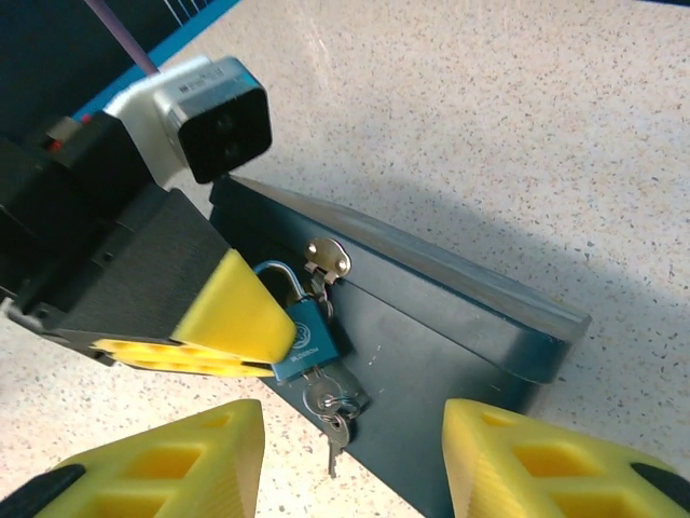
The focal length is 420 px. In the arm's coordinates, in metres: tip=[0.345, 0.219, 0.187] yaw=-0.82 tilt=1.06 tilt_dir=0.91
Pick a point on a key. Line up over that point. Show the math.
Key: at (339, 426)
Spot straight below the gripper: (402, 461)
Offset right in the image ≈ -0.022 m
Offset up in the image ≈ 0.012 m
Image right, in the arm's axes = (cos(yaw), sin(yaw)) = (cos(-0.82), sin(-0.82)) = (0.682, -0.731)
Image up, in the arm's axes = (-sin(yaw), cos(yaw)) = (0.731, 0.682)
Move = offset right * image right + offset up * image up = -0.022 * (0.682, -0.731) + 0.012 * (0.731, 0.682) = (-0.006, 0.024) m
New position = tip + move = (0.345, 0.219) + (-0.006, 0.024) = (0.339, 0.243) m
Distance to move = sqrt((-0.006)^2 + 0.024^2) = 0.025 m
Lined up to begin with (within 0.02 m)? 0.025 >= 0.02, so no
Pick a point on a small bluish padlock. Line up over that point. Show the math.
Small bluish padlock: at (313, 350)
Spot straight below the gripper: (402, 461)
Offset right in the image ≈ -0.025 m
Offset up in the image ≈ 0.035 m
Image right, in the arm's axes = (cos(yaw), sin(yaw)) = (cos(-0.82), sin(-0.82)) = (0.682, -0.731)
Image up, in the arm's axes = (-sin(yaw), cos(yaw)) = (0.731, 0.682)
Move = offset right * image right + offset up * image up = -0.025 * (0.682, -0.731) + 0.035 * (0.731, 0.682) = (0.009, 0.042) m
New position = tip + move = (0.345, 0.219) + (0.009, 0.042) = (0.354, 0.261) m
Distance to move = sqrt(0.009^2 + 0.042^2) = 0.043 m
Lined up to begin with (within 0.02 m)? 0.043 >= 0.02, so no
